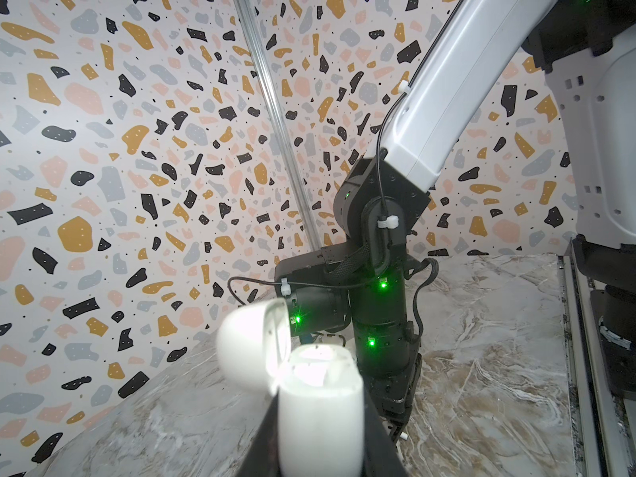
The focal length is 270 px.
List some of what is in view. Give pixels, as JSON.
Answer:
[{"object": "lid-open white charging case", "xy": [318, 404]}]

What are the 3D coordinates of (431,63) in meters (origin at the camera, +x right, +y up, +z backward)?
(0.089, 0.128, -0.216)

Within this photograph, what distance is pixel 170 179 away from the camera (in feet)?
2.220

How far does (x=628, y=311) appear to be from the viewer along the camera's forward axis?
0.320 meters

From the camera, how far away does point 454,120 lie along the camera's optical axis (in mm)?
221

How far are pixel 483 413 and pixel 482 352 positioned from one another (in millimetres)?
101

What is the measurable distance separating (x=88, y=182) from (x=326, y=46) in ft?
2.197

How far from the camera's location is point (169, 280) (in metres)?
0.666

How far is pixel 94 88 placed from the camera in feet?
1.872

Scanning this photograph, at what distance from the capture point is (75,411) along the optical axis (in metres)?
0.515

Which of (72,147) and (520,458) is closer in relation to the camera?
(520,458)

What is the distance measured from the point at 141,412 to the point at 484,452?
573 mm

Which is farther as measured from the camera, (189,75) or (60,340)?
(189,75)

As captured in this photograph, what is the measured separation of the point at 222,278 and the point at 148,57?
53.5 cm

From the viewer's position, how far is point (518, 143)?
0.608 m

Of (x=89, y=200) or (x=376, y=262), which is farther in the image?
(x=89, y=200)

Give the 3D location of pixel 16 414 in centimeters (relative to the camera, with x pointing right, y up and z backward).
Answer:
(-53.0, -28.9, -45.7)

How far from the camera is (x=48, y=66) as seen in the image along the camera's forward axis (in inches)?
20.41
